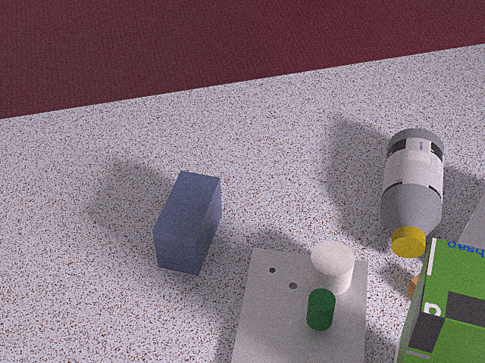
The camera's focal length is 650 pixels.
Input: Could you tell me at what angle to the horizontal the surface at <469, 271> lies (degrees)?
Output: 0
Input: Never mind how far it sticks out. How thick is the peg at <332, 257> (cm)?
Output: 4
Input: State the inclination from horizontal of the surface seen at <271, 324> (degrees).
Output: 0
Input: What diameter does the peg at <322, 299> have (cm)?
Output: 2
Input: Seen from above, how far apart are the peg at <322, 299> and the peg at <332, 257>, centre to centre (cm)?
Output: 4
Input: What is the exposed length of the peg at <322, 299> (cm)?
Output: 3
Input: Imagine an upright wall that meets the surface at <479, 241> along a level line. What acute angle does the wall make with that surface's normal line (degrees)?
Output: 0
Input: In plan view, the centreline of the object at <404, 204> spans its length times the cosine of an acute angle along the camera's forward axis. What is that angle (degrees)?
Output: 14
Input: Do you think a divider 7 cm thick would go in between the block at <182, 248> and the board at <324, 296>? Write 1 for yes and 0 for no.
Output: 0
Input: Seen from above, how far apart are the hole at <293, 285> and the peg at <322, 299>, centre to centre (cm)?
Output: 4
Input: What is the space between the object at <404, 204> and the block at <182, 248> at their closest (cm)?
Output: 15
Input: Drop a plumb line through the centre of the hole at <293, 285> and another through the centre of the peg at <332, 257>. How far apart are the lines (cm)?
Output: 3
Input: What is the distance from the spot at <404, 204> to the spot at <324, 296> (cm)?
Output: 12
